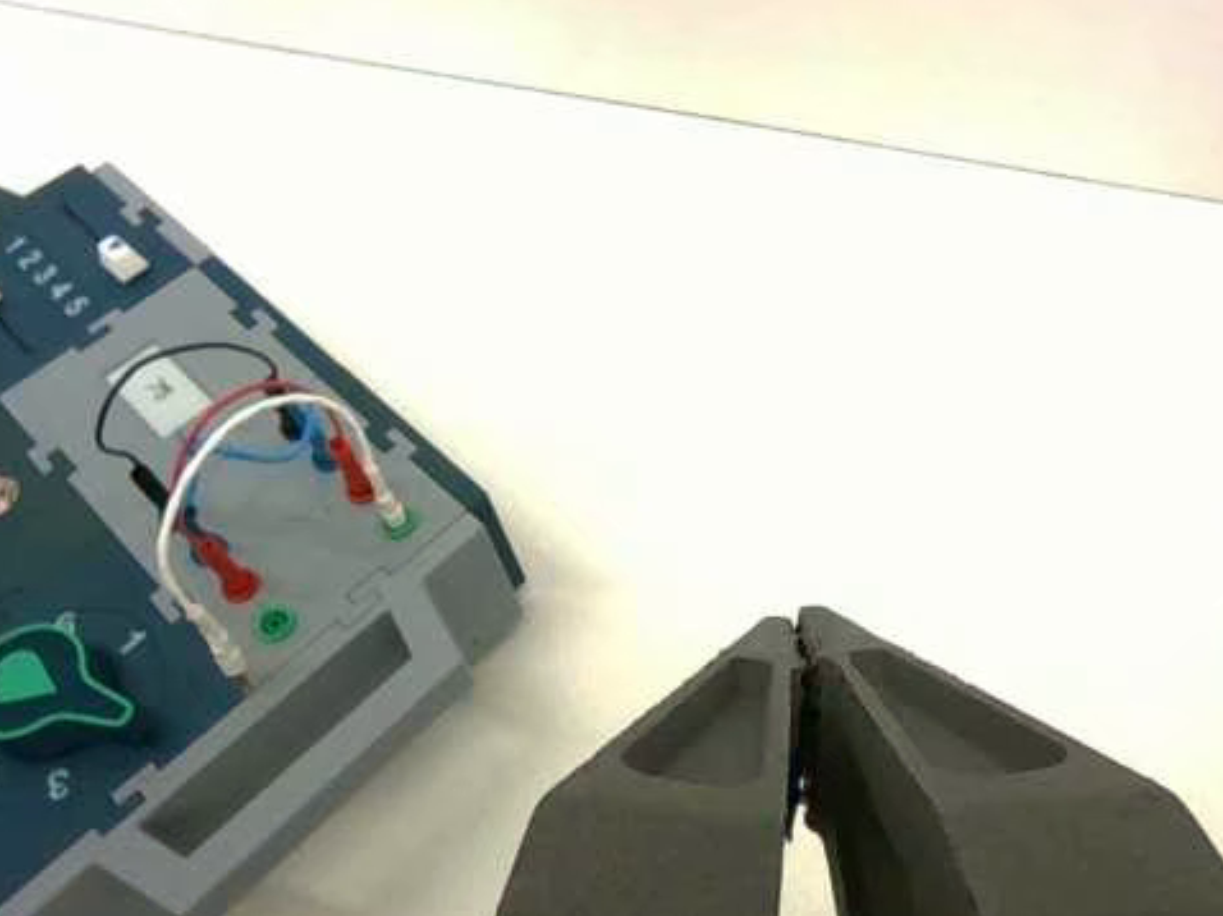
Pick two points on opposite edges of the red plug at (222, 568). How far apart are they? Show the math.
True span: about 3.2 cm
Edges: (193, 538), (252, 598)
Span in pixels = sqrt((252 - 193)^2 + (598 - 538)^2) = 84 px
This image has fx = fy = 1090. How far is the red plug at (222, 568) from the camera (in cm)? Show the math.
Distance from the camera = focal length * true span / span in pixels = 1090 * 3.2 / 84 = 41.5 cm
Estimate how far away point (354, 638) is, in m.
0.392
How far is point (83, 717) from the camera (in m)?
0.356
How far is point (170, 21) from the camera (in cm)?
74.2
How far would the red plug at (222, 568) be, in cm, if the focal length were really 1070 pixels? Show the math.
Distance from the camera = focal length * true span / span in pixels = 1070 * 3.2 / 84 = 40.8 cm
